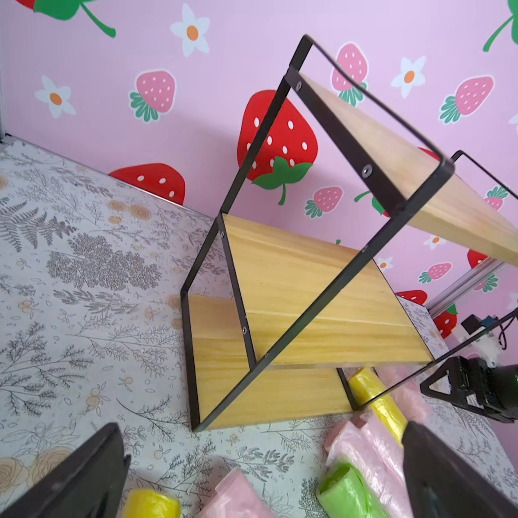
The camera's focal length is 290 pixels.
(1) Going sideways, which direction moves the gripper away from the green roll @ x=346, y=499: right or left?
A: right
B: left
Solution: B: left
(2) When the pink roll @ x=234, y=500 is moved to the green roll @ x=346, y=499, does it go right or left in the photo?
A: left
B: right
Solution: B: right
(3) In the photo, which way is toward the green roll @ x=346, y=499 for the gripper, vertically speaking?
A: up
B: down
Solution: B: down
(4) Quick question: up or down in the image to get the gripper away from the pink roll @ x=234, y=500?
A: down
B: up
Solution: B: up
